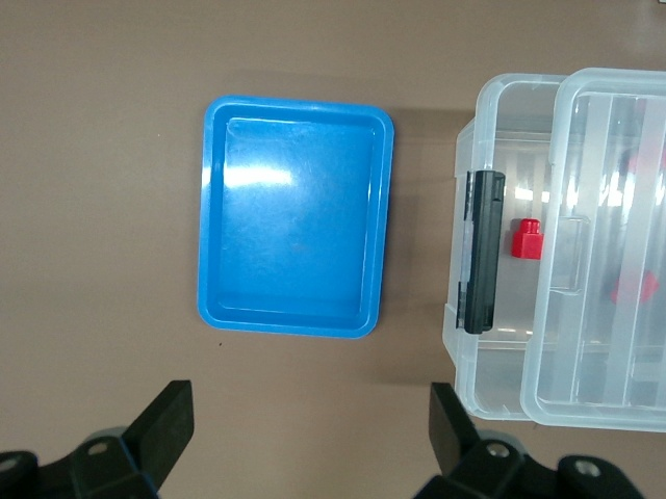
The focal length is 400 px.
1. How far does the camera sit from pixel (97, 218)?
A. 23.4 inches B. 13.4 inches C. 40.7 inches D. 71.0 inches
A
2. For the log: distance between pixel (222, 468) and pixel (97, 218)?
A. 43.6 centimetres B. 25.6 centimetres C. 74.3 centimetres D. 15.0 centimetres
A
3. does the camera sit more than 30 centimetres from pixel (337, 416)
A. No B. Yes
B
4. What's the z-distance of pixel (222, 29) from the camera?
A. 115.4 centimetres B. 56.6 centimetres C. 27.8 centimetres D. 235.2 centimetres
B
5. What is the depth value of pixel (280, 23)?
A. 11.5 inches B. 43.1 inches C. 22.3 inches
C
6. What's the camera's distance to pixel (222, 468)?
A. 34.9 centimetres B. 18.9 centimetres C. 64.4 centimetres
C
